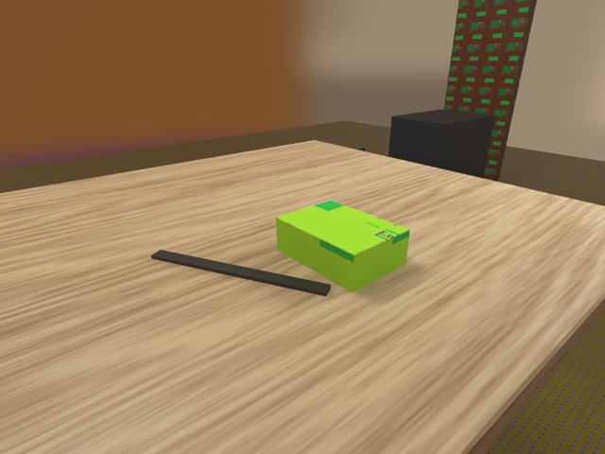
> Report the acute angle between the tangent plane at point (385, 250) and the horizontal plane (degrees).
90°.
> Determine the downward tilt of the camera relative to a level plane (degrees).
24°.
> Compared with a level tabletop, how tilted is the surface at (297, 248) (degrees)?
90°.
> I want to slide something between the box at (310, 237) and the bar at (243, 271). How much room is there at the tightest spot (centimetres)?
0.9 centimeters.
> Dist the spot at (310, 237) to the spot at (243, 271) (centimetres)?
7.6 centimeters.
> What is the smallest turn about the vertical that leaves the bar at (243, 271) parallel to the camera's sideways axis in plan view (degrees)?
22°.
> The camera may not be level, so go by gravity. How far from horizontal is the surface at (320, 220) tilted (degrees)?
0°.
